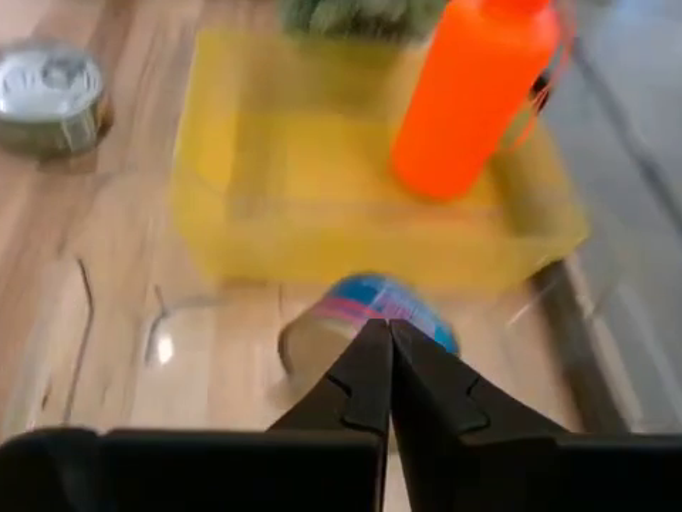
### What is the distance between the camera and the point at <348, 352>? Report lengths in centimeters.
8.5 centimeters

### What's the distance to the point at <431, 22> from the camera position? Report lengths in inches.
13.9 inches

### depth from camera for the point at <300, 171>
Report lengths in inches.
14.3 inches

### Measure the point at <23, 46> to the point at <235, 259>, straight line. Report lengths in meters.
0.235 meters

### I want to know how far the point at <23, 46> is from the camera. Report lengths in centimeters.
33.5 centimeters

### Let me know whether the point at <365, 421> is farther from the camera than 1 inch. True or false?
True

